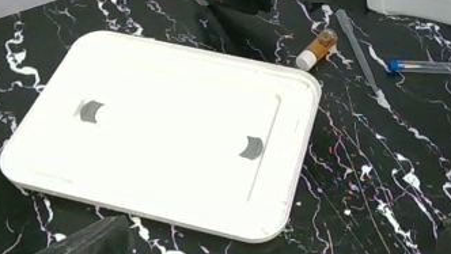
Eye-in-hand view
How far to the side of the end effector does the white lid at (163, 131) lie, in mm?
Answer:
Left: 132 mm
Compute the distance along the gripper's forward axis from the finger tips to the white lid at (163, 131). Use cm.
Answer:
30.9 cm
